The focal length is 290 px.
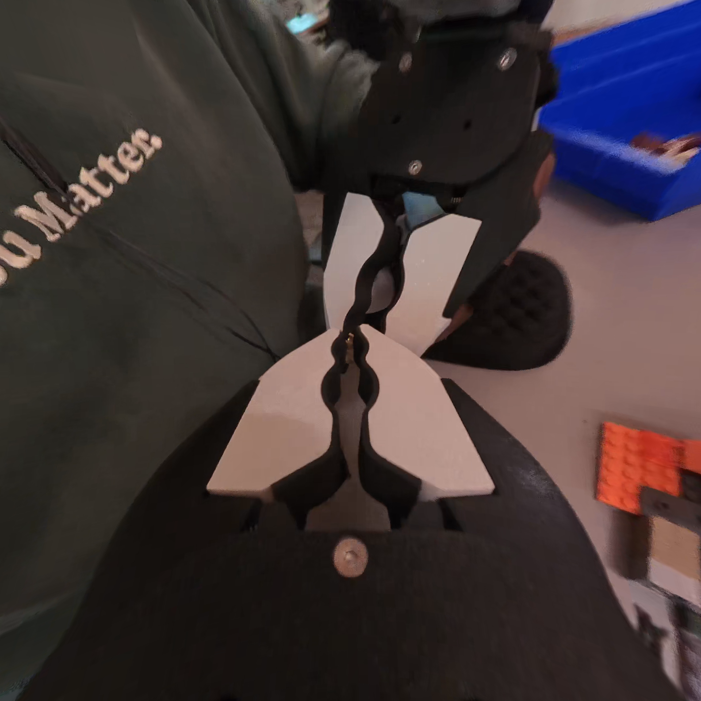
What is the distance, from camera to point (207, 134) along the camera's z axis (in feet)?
0.644

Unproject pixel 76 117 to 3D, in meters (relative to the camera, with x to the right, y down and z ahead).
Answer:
(-0.131, -0.111, 0.141)

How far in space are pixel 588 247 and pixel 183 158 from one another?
0.334m

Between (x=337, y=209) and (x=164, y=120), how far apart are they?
0.124 metres

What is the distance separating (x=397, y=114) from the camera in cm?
12.4

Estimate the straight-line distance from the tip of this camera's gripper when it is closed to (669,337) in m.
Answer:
0.230

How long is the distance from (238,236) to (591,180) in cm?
35.2

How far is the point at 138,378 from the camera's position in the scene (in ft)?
0.502

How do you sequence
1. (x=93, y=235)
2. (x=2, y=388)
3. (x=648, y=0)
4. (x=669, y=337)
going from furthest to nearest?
(x=648, y=0) → (x=669, y=337) → (x=93, y=235) → (x=2, y=388)

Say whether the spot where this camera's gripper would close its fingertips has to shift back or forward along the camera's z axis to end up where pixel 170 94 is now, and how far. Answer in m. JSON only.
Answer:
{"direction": "forward", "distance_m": 0.036}

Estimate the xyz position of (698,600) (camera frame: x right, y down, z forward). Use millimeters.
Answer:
(142, 102, 120)

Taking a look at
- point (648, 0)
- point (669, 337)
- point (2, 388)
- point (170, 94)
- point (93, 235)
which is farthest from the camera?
point (648, 0)

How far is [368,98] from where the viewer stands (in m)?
0.130

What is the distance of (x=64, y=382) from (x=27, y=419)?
0.061ft

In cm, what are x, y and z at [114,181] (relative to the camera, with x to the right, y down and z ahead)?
(-12.1, -8.6, 15.1)

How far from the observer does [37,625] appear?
0.467ft

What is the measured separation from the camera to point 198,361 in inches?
6.81

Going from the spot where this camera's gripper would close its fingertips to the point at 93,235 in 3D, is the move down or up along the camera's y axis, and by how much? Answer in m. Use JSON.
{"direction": "up", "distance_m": 0.047}

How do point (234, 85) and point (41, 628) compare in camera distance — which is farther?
point (234, 85)

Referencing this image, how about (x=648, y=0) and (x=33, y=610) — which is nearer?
(x=33, y=610)

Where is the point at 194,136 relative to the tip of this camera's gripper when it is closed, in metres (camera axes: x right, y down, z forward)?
(-0.100, -0.128, 0.044)

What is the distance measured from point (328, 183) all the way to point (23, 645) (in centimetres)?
27.5

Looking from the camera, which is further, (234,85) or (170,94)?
(234,85)

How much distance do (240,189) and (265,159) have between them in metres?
0.041

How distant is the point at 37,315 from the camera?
12.5 centimetres

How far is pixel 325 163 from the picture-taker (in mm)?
307

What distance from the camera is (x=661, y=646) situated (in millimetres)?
125
